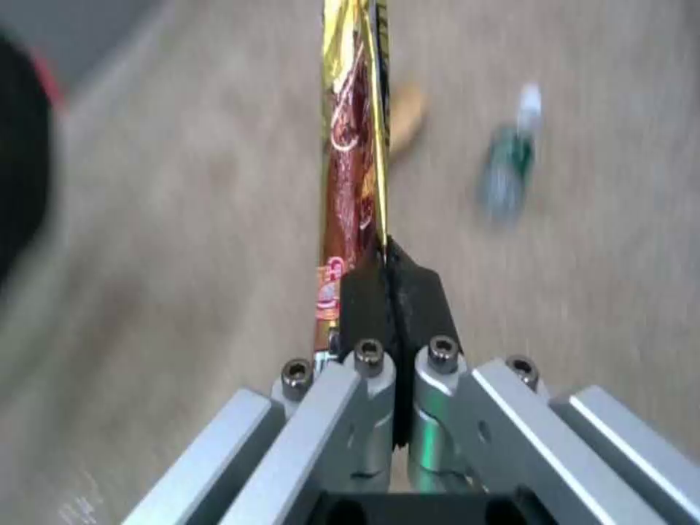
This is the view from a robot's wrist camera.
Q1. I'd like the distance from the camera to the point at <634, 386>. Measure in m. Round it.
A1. That's 0.39 m.

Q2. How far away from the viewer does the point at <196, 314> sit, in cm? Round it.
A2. Roughly 50 cm from the viewpoint.

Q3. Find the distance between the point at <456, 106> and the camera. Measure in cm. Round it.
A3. I'd estimate 62 cm.

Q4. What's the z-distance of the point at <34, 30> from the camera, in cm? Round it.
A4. The depth is 64 cm.

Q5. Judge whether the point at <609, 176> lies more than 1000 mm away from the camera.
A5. No.

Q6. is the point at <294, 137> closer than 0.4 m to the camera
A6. No.

